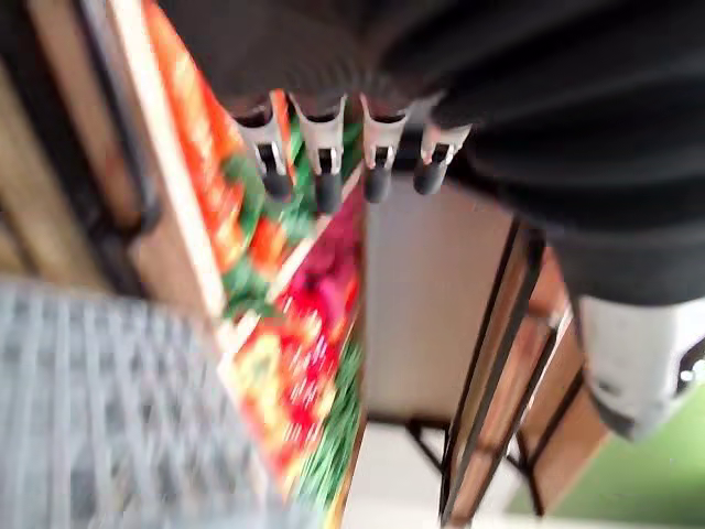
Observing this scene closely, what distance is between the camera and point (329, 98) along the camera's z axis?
2.76 inches

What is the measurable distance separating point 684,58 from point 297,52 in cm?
5.6

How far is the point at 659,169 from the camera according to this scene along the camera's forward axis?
51mm

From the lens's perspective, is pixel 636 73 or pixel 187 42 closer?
pixel 636 73

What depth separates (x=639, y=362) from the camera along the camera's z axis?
0.288ft

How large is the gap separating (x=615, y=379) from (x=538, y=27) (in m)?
0.096

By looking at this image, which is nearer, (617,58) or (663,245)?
(617,58)

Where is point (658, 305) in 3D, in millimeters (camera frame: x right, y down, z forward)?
(67, 7, 75)

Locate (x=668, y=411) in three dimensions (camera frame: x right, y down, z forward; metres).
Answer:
(0.090, 0.040, 0.097)

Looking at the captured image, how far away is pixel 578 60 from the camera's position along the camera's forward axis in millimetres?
44

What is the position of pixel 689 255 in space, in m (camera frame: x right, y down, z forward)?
(0.064, -0.004, 0.064)

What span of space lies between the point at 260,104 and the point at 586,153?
8.0 cm

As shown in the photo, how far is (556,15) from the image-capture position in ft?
0.137

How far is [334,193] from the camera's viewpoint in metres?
0.178

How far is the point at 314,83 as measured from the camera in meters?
0.066

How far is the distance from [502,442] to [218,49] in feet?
2.696

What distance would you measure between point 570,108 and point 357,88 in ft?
0.120

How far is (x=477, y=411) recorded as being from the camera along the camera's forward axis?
0.678m

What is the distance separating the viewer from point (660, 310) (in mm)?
76

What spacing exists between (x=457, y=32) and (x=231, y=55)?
0.044m
